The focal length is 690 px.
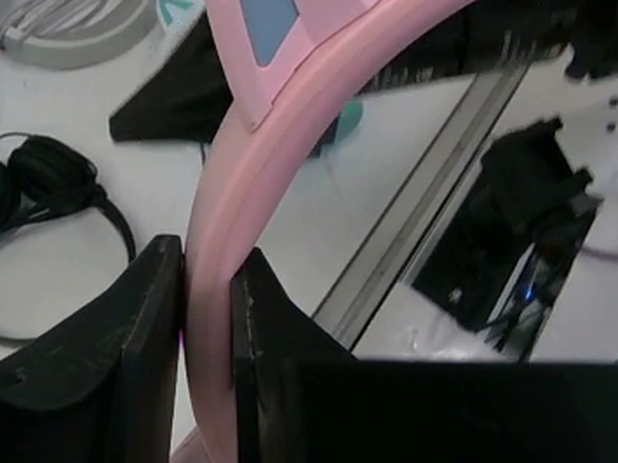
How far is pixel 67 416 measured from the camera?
53 mm

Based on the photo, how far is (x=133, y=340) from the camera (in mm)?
91

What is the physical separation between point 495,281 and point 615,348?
0.426 ft

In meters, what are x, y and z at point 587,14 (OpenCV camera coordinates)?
(0.116, -0.091, 0.293)

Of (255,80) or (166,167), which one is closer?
(255,80)

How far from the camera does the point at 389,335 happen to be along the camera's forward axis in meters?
0.603

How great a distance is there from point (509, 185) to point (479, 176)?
109 millimetres

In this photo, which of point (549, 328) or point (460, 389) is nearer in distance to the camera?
point (460, 389)

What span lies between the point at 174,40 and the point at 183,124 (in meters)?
0.363

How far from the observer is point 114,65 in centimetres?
64.5

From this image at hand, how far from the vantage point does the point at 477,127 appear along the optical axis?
0.727 meters

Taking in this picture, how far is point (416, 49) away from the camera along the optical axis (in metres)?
0.279

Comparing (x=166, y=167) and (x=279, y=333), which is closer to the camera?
(x=279, y=333)

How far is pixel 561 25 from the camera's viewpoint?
0.956 ft

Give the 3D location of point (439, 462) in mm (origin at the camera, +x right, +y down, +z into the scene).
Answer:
(6, 11, 34)

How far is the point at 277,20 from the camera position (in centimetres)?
10.7

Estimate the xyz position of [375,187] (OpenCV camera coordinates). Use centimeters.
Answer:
(6.2, -4.3, 66.3)

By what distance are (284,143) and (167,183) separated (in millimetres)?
510

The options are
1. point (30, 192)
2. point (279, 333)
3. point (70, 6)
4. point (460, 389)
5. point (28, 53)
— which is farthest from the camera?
point (70, 6)

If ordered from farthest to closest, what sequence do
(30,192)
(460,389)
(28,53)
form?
(28,53) → (30,192) → (460,389)

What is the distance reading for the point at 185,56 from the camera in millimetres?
291

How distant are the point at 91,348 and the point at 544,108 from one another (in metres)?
0.743

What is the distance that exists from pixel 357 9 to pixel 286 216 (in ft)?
1.709
